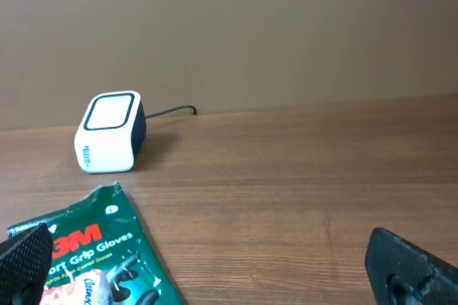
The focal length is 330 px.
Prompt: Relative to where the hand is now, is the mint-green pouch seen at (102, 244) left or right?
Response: left

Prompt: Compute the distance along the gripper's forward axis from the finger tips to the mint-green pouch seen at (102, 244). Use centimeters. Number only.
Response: 18.2

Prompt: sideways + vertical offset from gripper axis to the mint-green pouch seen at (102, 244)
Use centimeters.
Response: left 11.2; down 18.3

